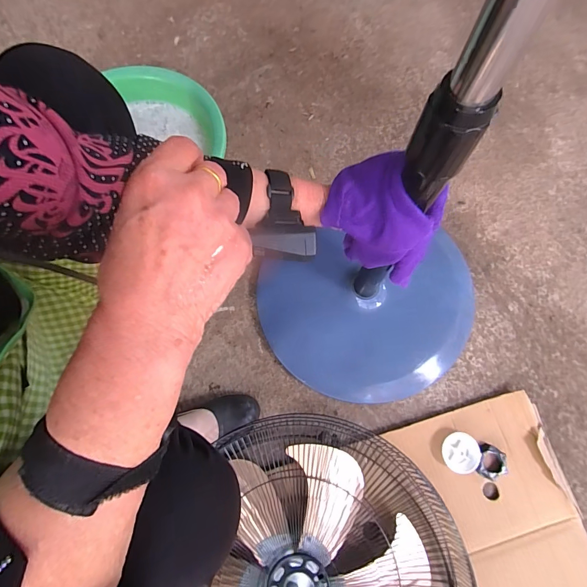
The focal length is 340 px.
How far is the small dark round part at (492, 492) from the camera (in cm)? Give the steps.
Edges: (491, 481), (491, 501)
True size ≈ 3.4 cm
Apparent size = 501 - 481 = 20 px
Distance from the camera = focal length * true size / apparent size = 340 * 3.4 / 20 = 57.8 cm
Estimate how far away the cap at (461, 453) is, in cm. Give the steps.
Edges: (461, 432), (461, 474)
True size ≈ 7.6 cm
Apparent size = 474 - 432 = 42 px
Distance from the camera = focal length * true size / apparent size = 340 * 7.6 / 42 = 61.5 cm
